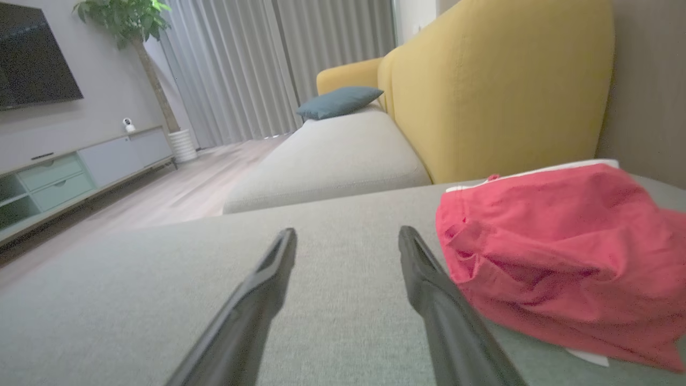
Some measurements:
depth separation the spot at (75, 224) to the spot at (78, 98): 0.32 m
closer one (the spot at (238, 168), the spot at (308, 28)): the spot at (238, 168)
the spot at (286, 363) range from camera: 0.20 m
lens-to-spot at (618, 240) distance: 0.16 m
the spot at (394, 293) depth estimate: 0.24 m
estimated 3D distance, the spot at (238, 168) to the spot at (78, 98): 1.48 m
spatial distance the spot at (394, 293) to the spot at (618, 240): 0.16 m
